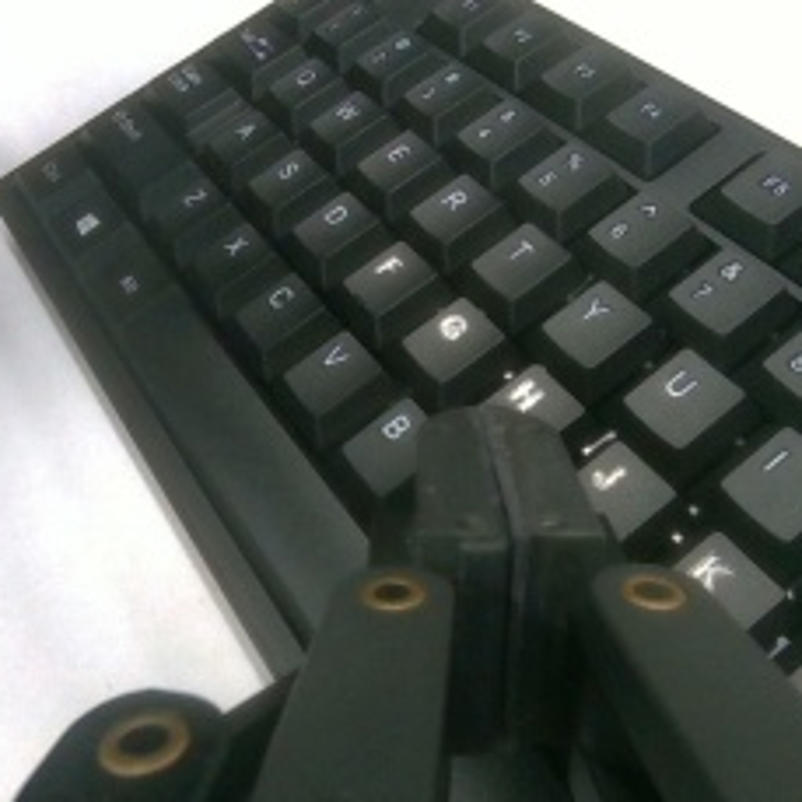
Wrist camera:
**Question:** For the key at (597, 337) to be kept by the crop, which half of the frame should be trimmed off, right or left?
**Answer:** left

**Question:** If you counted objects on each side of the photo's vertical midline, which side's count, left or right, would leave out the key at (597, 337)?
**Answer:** left

